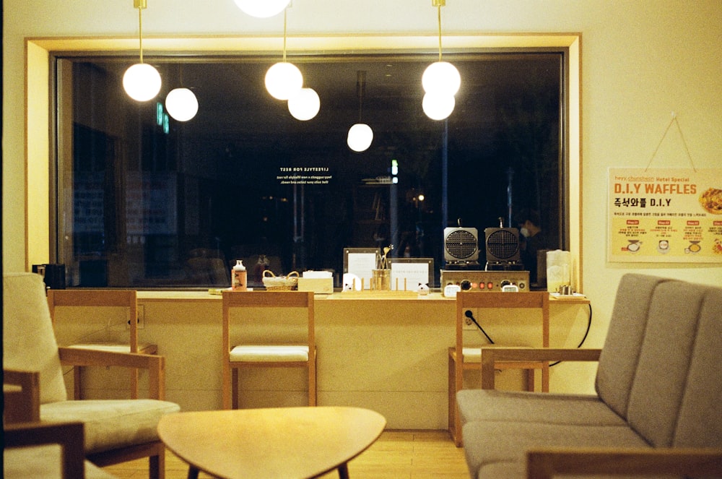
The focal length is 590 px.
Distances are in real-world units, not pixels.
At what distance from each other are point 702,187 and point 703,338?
86.0 inches

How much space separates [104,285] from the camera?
4.07 m

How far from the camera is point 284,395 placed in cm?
369

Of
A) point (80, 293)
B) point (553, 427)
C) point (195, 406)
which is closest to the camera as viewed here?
point (553, 427)

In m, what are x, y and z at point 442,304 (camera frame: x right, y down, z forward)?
(0.49, 0.39, 3.55)

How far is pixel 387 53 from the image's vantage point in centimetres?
391

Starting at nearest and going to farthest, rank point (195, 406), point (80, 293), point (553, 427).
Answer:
point (553, 427) → point (80, 293) → point (195, 406)

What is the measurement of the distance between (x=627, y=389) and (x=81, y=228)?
3483 mm

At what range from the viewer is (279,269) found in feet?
13.4

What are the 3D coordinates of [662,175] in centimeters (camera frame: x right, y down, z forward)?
(181, -39, 356)

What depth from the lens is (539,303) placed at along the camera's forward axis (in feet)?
10.0

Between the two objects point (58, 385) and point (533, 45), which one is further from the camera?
point (533, 45)

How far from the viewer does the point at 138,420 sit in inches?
85.1

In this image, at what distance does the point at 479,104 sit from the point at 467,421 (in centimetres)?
241

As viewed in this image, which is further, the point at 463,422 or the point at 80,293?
the point at 80,293

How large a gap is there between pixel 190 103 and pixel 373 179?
1277 millimetres

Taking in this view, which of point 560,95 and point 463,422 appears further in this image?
point 560,95

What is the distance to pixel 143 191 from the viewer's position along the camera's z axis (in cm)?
405

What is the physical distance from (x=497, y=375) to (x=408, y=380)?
1.80ft

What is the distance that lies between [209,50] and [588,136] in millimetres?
2489

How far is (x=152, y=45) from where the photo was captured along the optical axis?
12.5 feet

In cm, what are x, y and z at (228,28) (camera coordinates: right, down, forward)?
(-82, -130, 366)

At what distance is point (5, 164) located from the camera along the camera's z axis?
3.69m
